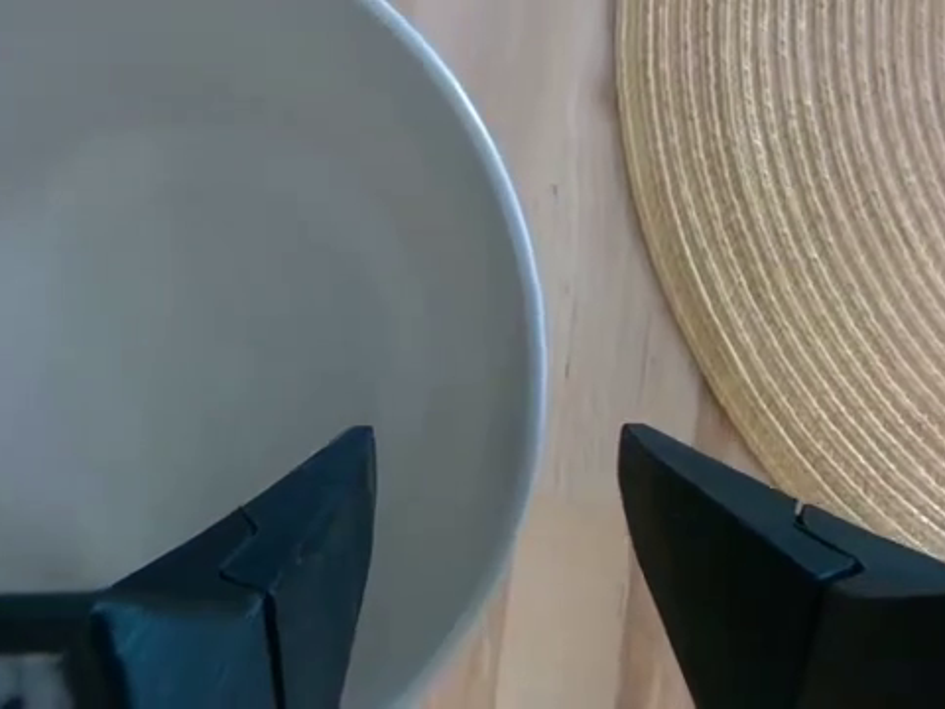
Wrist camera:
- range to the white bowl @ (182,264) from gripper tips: 111 millimetres.
